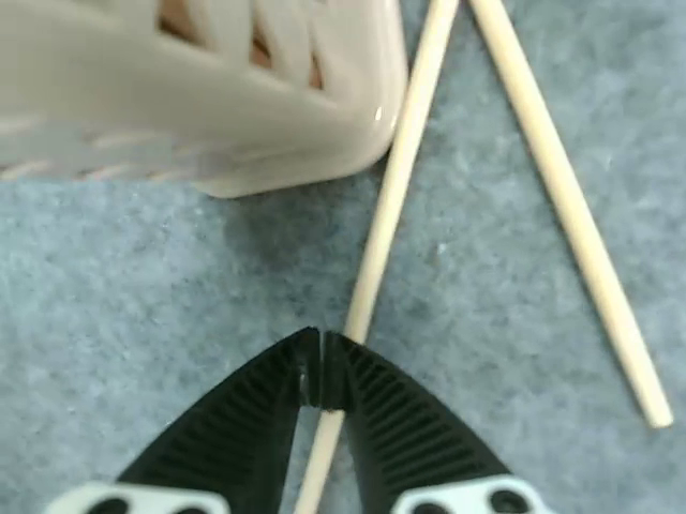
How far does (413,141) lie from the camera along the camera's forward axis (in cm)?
12.0

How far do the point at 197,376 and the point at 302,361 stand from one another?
5.0 centimetres

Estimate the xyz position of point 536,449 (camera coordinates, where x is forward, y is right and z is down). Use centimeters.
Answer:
(11.7, 4.3, 4.6)

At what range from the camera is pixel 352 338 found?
5.11 inches

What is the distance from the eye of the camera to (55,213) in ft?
0.56

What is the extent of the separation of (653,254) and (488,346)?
0.136 ft

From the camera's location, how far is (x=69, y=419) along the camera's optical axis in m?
0.18

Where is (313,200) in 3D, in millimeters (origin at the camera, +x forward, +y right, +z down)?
(132, -12, -15)

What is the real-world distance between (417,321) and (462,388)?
2.0 centimetres

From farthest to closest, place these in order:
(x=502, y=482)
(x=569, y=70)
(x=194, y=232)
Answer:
(x=194, y=232) > (x=569, y=70) > (x=502, y=482)

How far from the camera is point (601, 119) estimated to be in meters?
0.10

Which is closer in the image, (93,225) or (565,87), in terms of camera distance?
(565,87)

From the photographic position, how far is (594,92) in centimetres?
10.4

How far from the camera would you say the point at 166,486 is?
0.08 metres

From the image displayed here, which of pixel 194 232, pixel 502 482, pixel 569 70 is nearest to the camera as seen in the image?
pixel 502 482

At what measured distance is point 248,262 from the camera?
0.14 m

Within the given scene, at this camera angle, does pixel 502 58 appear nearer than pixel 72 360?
Yes

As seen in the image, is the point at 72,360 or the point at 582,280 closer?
the point at 582,280

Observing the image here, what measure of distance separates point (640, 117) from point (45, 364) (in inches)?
8.14

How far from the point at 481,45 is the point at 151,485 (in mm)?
112

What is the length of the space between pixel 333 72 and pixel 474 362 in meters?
0.08

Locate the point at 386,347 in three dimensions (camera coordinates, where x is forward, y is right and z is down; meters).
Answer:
(0.129, 0.008, 0.024)

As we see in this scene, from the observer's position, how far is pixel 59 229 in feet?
0.56
